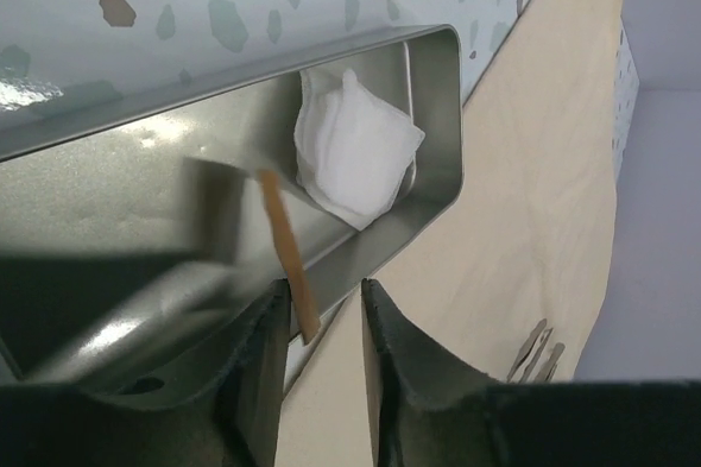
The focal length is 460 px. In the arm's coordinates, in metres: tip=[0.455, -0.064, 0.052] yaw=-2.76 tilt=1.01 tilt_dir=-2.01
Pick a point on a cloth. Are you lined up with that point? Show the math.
Cloth: at (517, 254)
Where the gripper would land, going straight down: (247, 257)
Error right in the picture ~ 0.298 m
Error up in the picture ~ -0.076 m
Picture right, in the arm's axes = (cos(yaw), sin(yaw)) = (cos(-2.76), sin(-2.76)) = (-0.928, -0.372)
Picture up, in the arm's axes = (-sin(yaw), cos(yaw)) = (0.372, -0.928)
Move = error right * picture right + error up * picture up = 0.298 * (-0.928, -0.372) + (-0.076) * (0.372, -0.928) = (-0.305, -0.040) m
Target = tip + move = (0.455, -0.064) + (-0.305, -0.040) = (0.150, -0.104) m
Distance to move = sqrt((-0.305)**2 + (-0.040)**2) = 0.308 m
Lined up (within 0.02 m)? 0.308 >= 0.02, so no
